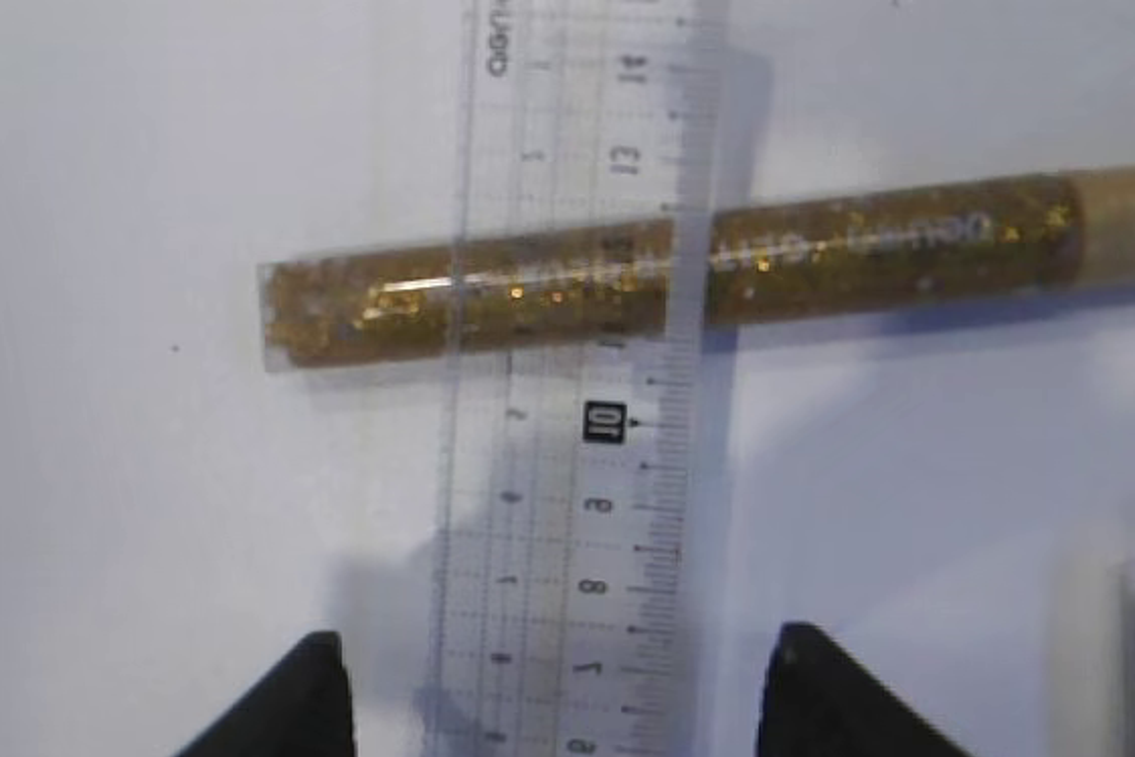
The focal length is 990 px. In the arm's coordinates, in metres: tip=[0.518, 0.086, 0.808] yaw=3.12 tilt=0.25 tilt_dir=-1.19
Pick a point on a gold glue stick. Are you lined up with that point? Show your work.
Gold glue stick: at (820, 254)
Where the gripper would land: (551, 654)
Offset right in the image: about 0.030 m
Offset up in the image: about 0.049 m
Image right, in the arm's axes = (cos(yaw), sin(yaw)) = (cos(3.12), sin(3.12)) = (-1.000, 0.022)
Image up, in the arm's axes = (-sin(yaw), cos(yaw)) = (-0.022, -1.000)
Move = offset right * image right + offset up * image up = 0.030 * (-1.000, 0.022) + 0.049 * (-0.022, -1.000) = (-0.031, -0.048) m
Goal = tip + move = (0.518, 0.086) + (-0.031, -0.048) = (0.487, 0.038) m
Length of the move = sqrt((-0.031)^2 + (-0.048)^2) = 0.057 m
Lined up (within 0.02 m)? 0.057 >= 0.02, so no
